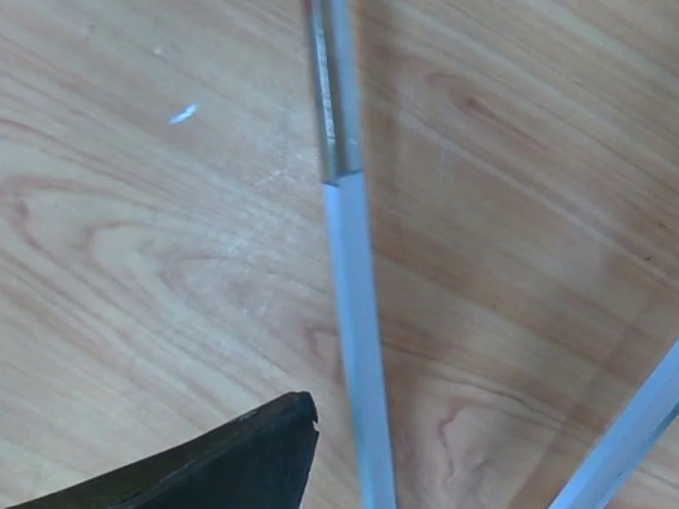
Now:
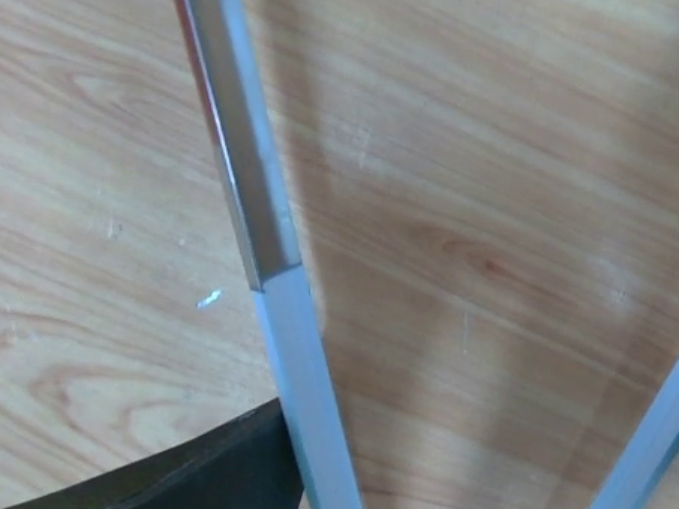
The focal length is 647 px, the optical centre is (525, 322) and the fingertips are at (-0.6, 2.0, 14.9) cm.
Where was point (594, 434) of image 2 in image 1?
[566, 291]
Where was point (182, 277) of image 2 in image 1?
[155, 89]
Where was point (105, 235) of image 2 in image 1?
[77, 36]
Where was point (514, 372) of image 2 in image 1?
[479, 211]
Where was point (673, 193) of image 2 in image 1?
[656, 43]
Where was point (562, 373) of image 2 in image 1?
[529, 218]
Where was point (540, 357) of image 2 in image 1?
[503, 196]
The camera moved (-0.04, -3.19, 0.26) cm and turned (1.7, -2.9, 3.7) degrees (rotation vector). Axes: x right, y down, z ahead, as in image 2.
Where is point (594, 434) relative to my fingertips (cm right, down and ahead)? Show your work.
Match in image 1: (566, 291)
Lens distortion: small
Corrected for the turn = (566, 291) rotated by (-1.7, 2.9, -3.7) degrees = (597, 306)
Parallax in y = 306 - 434 = -128 px
Pixels from centre = 306 - 322 = -16 px
Depth = (focal length * move down - pixels from centre * move ahead) / parallax = (647 * (-3.19) - (-16) * 0.26) / (-128) = (-2063.93 - (-4.16)) / (-128) = -2059.77 / (-128) = 16.1 cm
Right of the camera = (x - centre x) * depth / focal length = (594 - 525) * 16.1 / 647 = 1.7 cm
Down from the camera = (y - centre y) * depth / focal length = (434 - 322) * 16.1 / 647 = 2.8 cm
Offset = (right, down, depth) - fingertips = (1.7, 2.8, 16.1) - (-0.6, 2.0, 14.9) = (2.3, 0.8, 1.2) cm
Would closing now pinch that exact spot? maybe
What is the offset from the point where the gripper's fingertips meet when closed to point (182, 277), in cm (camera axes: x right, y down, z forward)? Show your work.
Match in image 1: (155, 89)
Lens distortion: small
Corrected for the turn = (155, 89) rotated by (-1.7, 2.9, -3.7) degrees = (188, 139)
Parallax in y = 139 - 277 = -138 px
Pixels from centre = 139 - 322 = -183 px
Depth = (focal length * move down - pixels from centre * move ahead) / parallax = (647 * (-3.19) - (-183) * 0.26) / (-138) = (-2063.93 - (-47.58)) / (-138) = -2016.35 / (-138) = 14.6 cm
Right of the camera = (x - centre x) * depth / focal length = (182 - 525) * 14.6 / 647 = -7.7 cm
Down from the camera = (y - centre y) * depth / focal length = (277 - 322) * 14.6 / 647 = -1.0 cm
Offset = (right, down, depth) - fingertips = (-7.7, -1.0, 14.6) - (-0.6, 2.0, 14.9) = (-7.1, -3.0, -0.3) cm
Would closing now pinch that exact spot? no
